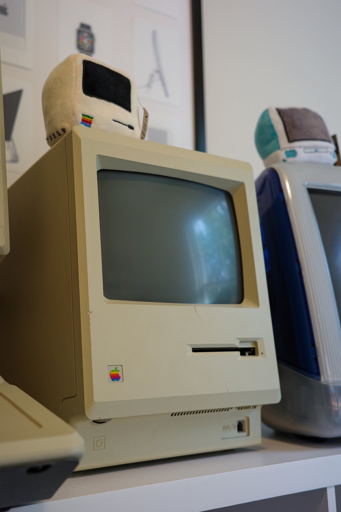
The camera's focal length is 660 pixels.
Ignore everything else; how wide is the cream macintosh plush toy near (89, 98)? Give it in millimeters.
106
The ventilation slot near (212, 410): how long? Give it in millimeters.
92
Set the gripper width for the gray crt display near (168, 240): how wide is it? Give it in millimeters.
189
please estimate depth for the gray crt display near (168, 240)
Give it in millimeters.
732
